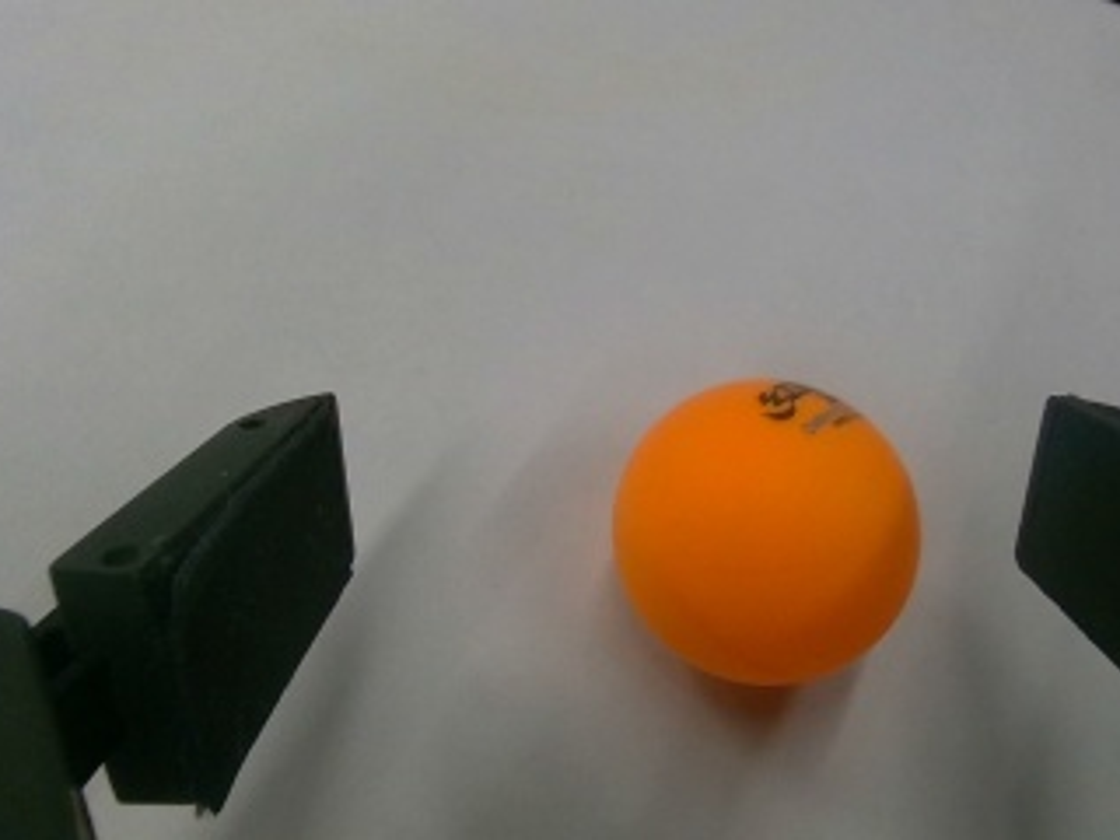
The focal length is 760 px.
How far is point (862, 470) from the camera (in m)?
0.090
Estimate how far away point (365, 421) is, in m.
0.124
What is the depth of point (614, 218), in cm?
15.2
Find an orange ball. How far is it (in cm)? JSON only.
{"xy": [771, 526], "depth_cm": 8.7}
